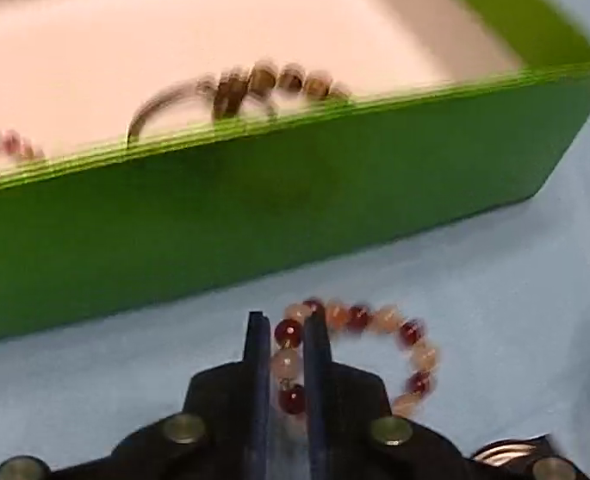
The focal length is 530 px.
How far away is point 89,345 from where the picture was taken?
0.154 meters

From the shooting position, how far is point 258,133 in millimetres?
113

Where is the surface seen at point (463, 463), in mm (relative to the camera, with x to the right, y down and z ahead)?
(26, 35, 74)

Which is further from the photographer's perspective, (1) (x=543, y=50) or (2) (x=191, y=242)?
(1) (x=543, y=50)

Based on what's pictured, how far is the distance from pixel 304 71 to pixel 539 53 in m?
0.106

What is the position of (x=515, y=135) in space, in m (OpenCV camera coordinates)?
(0.073, -0.033, 0.161)

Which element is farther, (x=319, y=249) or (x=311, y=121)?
(x=319, y=249)

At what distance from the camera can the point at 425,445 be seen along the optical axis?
78 mm

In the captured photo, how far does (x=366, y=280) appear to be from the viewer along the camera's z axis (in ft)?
0.595

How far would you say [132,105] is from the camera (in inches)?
8.23

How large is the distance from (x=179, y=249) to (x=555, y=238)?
0.154 m

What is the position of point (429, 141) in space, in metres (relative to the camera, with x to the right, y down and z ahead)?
(0.038, -0.027, 0.143)

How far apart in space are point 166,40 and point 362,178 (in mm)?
144

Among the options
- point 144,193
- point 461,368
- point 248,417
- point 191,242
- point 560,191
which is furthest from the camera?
point 560,191

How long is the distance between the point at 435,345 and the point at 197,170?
0.332ft

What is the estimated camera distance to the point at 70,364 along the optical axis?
0.149m

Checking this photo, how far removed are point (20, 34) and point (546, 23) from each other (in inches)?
9.65

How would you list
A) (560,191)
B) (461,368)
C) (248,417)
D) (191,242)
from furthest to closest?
(560,191) → (461,368) → (191,242) → (248,417)

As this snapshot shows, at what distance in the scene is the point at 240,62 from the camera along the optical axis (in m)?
0.234

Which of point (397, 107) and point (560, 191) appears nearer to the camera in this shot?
point (397, 107)

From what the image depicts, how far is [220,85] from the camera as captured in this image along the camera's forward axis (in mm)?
218

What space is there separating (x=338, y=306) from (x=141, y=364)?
65mm

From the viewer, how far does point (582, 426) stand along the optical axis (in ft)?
0.520
